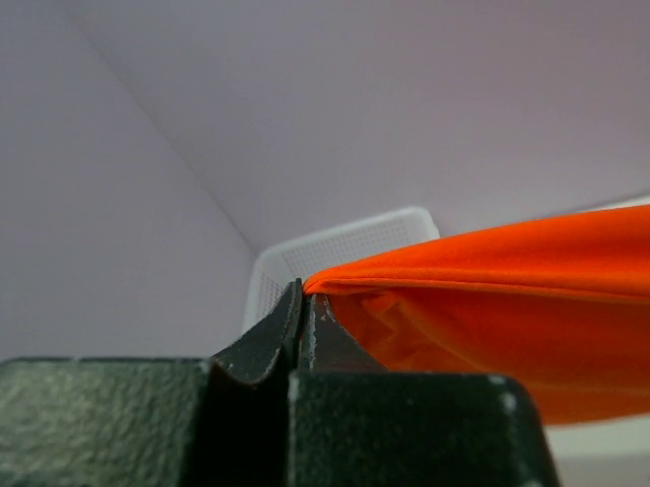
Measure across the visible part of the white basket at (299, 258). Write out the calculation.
Real size ≈ 35.0 cm
Edges: (248, 293), (422, 209)
Size in the image = √((422 − 248)² + (293 − 209)²) = 193 px
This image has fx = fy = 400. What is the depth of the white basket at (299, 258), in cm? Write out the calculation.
Distance from the camera = focal length × real size ÷ size in the image = 400 × 35.0 ÷ 193 = 72.5 cm
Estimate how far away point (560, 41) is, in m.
0.495
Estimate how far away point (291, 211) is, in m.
0.726
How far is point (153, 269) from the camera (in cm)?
51.2
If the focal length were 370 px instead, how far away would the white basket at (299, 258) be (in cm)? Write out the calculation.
Distance from the camera = focal length × real size ÷ size in the image = 370 × 35.0 ÷ 193 = 67.1 cm
